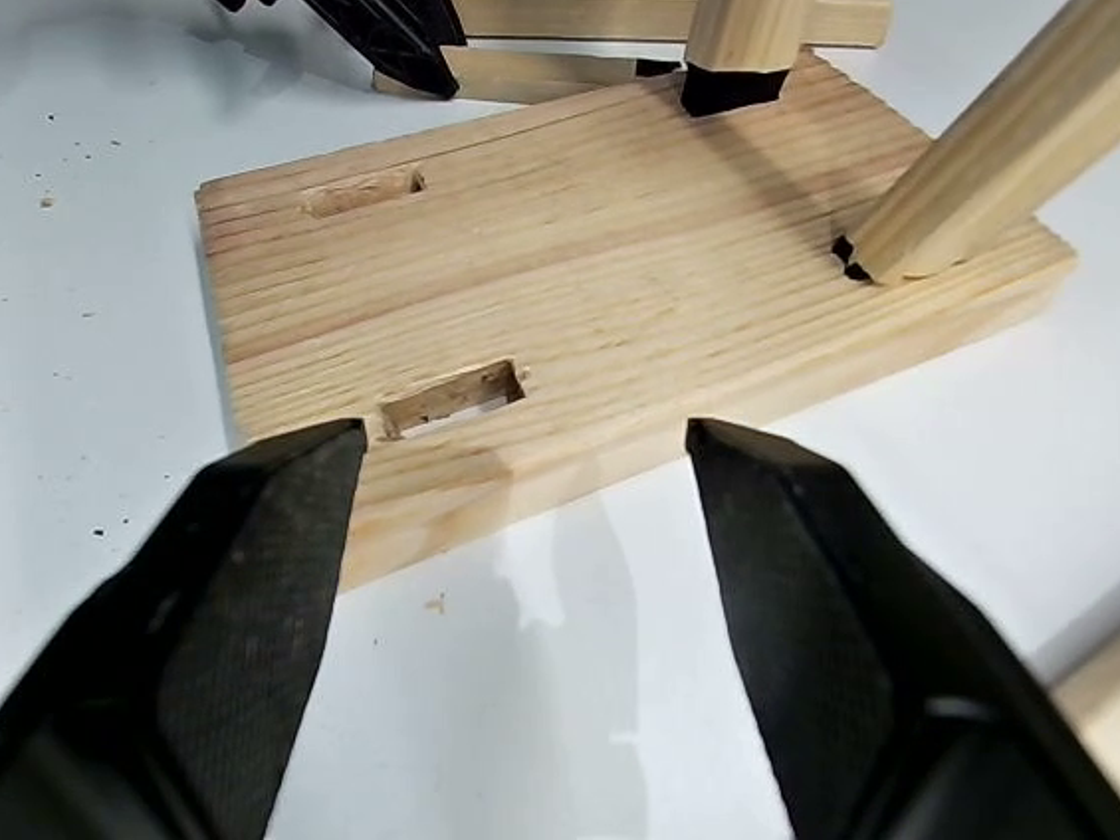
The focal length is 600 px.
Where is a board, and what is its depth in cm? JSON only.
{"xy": [603, 264], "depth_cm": 16.7}
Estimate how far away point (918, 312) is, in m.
0.16
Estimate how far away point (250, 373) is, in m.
0.15
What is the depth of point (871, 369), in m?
0.17
